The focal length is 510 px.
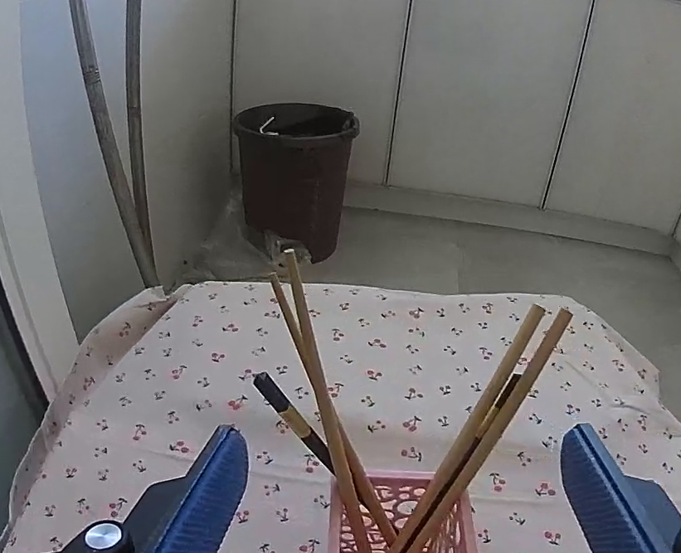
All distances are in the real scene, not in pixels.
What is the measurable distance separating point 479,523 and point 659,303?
3.234 feet

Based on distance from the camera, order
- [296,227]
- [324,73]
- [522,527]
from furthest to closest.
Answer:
[324,73]
[296,227]
[522,527]

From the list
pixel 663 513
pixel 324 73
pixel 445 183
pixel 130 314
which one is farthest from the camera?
pixel 445 183

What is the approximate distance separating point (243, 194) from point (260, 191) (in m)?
0.069

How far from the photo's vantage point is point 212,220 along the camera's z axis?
1.159 metres

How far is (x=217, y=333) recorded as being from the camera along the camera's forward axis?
20.18 inches

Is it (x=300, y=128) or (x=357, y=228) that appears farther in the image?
(x=357, y=228)

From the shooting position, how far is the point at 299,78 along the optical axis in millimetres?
1129

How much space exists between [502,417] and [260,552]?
199 mm

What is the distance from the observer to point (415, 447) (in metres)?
0.399

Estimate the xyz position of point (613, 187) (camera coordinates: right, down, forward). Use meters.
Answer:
(0.686, -0.236, 1.158)

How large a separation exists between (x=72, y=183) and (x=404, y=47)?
30.45 inches

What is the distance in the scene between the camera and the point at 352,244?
119.1 centimetres

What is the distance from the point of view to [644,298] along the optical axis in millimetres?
1081

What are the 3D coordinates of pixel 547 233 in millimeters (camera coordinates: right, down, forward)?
(538, -118, 1265)

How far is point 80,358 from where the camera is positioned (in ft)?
1.557

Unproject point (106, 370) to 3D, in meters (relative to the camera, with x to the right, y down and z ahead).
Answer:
(-0.235, 0.089, 0.467)

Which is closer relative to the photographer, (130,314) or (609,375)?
(609,375)

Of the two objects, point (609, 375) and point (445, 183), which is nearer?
point (609, 375)

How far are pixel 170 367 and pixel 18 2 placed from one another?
0.356 metres

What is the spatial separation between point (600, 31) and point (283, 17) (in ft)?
2.347

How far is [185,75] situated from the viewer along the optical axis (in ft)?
2.964

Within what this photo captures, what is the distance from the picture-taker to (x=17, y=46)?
1.024 ft
